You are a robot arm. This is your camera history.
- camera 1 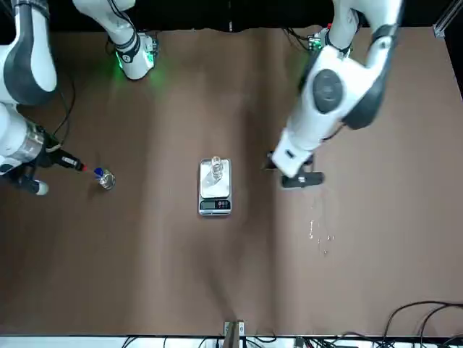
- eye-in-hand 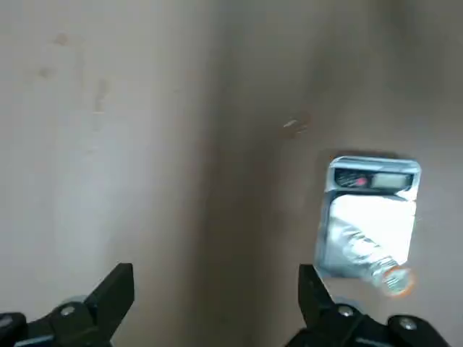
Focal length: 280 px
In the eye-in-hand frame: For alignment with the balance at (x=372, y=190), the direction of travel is right.
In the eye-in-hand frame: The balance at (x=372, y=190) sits 452 millimetres from the camera.
